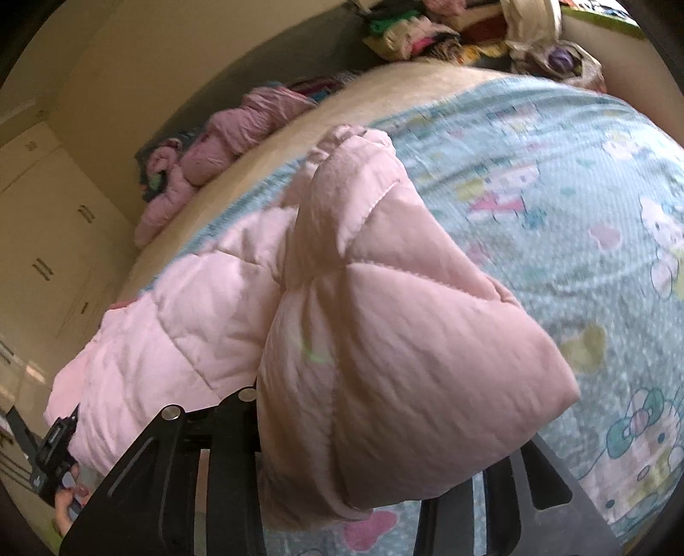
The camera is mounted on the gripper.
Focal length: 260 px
Q: Does this frame include the jacket?
A: Yes.
